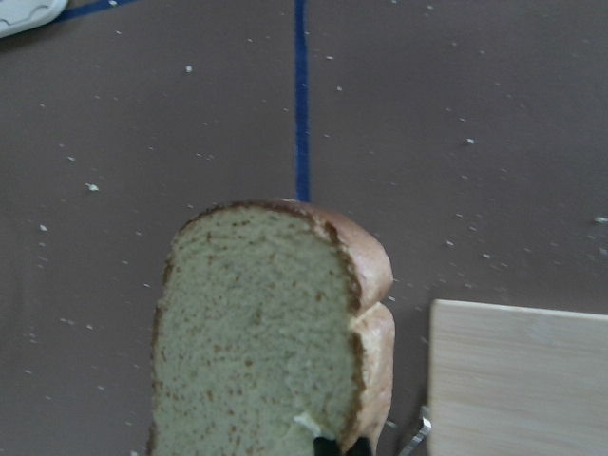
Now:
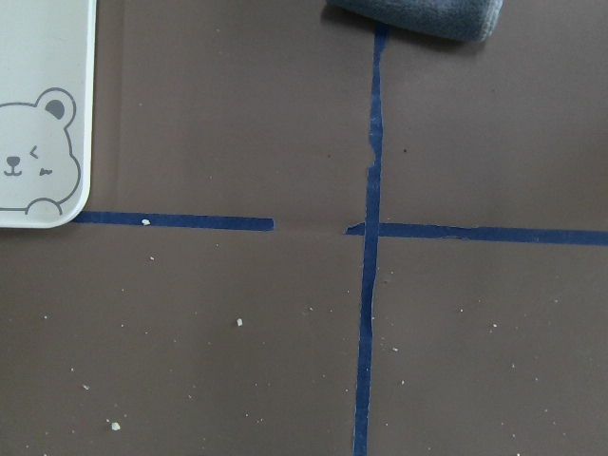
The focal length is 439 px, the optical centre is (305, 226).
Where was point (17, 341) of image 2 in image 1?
[23, 131]
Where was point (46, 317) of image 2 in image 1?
[43, 106]
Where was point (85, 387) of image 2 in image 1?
[71, 158]
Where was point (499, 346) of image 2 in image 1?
[438, 27]
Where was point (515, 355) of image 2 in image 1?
[457, 32]
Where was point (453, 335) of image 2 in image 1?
[389, 29]
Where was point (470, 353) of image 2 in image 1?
[408, 42]
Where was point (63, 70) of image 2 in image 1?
out of view
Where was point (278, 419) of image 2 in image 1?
[226, 152]
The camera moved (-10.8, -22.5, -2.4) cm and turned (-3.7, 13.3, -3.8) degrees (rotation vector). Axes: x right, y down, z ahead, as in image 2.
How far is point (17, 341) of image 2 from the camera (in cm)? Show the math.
Same point in image 1: (23, 131)
Lens distortion: small
Corrected for the turn = (23, 131) rotated by (3.7, -13.3, 3.8) degrees = (-148, 50)
Shift in y = 50 − 341 = -291 px
Pixels from centre = 50 − 226 = -176 px
Depth = (focal length × move down − pixels from centre × move ahead) / shift = (439 × (-22.5) − (-176) × (-2.4)) / (-291) = (-9877.5 − 422.4) / (-291) = -10299.9 / (-291) = 35.4 cm
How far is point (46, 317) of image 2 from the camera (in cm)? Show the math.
Same point in image 1: (43, 106)
Lens distortion: small
Corrected for the turn = (43, 106) rotated by (3.7, -13.3, 3.8) degrees = (-118, 23)
Shift in y = 23 − 317 = -294 px
Pixels from centre = 23 − 226 = -203 px
Depth = (focal length × move down − pixels from centre × move ahead) / shift = (439 × (-22.5) − (-203) × (-2.4)) / (-294) = (-9877.5 − 487.2) / (-294) = -10364.7 / (-294) = 35.3 cm
